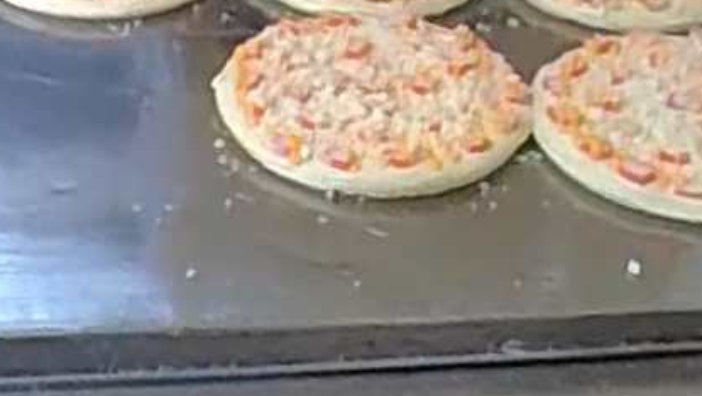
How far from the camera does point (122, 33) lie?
87.2cm

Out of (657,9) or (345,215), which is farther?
(657,9)

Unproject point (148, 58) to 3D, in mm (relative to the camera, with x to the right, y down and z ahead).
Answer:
(-144, -99, 856)

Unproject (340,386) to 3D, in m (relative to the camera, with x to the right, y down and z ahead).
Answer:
(-0.005, 0.101, 0.649)

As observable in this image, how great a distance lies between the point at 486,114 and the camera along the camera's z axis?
0.778m

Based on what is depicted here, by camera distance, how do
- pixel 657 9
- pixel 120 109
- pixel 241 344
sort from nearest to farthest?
1. pixel 241 344
2. pixel 120 109
3. pixel 657 9

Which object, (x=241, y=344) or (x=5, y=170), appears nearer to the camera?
(x=241, y=344)

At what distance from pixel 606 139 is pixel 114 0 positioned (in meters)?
0.374

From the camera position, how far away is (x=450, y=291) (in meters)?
0.663

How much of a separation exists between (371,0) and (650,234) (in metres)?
0.289

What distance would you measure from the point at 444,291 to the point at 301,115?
16.4 cm

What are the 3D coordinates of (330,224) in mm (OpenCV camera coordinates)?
(-12, 15, 713)

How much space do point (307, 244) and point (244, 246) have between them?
3.6cm

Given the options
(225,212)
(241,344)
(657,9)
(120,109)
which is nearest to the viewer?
(241,344)

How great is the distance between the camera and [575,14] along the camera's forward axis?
35.68 inches

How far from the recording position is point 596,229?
0.736 m

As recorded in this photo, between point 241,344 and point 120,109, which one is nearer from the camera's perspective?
point 241,344

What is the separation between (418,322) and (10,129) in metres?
0.317

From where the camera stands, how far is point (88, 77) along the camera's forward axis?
32.99 inches

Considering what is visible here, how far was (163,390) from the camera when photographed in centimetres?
63.9

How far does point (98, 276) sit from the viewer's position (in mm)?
758

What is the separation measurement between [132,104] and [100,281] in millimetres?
131

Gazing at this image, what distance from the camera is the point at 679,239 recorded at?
2.409 ft
